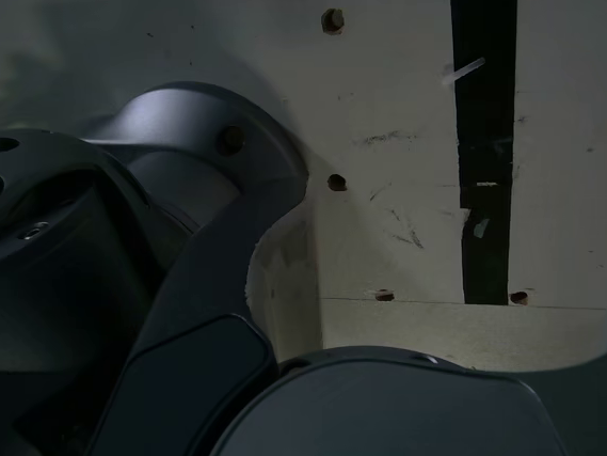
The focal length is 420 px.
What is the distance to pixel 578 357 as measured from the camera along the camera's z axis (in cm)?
21.1

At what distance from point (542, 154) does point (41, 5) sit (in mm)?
218

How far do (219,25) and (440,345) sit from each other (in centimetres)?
19.6

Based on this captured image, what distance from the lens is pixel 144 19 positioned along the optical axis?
0.17 meters

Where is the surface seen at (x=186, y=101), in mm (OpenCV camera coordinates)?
(-50, -54, 177)

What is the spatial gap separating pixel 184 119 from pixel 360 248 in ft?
0.34

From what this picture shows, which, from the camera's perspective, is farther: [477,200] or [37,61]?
[37,61]

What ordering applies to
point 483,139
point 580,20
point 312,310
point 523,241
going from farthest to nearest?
point 312,310 → point 523,241 → point 483,139 → point 580,20

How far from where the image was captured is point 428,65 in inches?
5.92

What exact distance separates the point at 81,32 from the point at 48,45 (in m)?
0.02

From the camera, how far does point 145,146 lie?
0.591 feet

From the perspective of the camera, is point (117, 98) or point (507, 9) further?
point (117, 98)

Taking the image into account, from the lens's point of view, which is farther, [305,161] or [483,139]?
[305,161]

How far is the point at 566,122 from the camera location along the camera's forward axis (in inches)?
5.83

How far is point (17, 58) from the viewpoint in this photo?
0.20 m

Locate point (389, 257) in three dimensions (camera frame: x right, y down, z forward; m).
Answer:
(0.043, 0.015, 0.207)

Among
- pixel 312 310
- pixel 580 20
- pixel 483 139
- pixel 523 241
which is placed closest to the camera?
pixel 580 20

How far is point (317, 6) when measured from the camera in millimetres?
150

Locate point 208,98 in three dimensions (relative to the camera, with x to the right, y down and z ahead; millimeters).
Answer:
(-40, -54, 175)

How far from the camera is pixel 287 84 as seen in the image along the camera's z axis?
0.17 metres

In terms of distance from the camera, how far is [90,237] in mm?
110

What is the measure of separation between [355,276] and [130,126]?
5.16 inches

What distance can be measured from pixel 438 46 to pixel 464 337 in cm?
15.3
